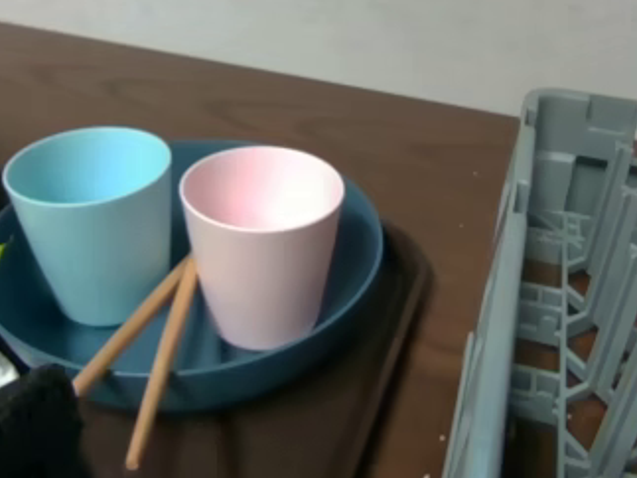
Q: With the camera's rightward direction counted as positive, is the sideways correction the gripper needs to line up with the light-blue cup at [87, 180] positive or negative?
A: Negative
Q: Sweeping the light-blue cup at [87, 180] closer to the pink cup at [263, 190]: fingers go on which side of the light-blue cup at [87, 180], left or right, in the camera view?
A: Left
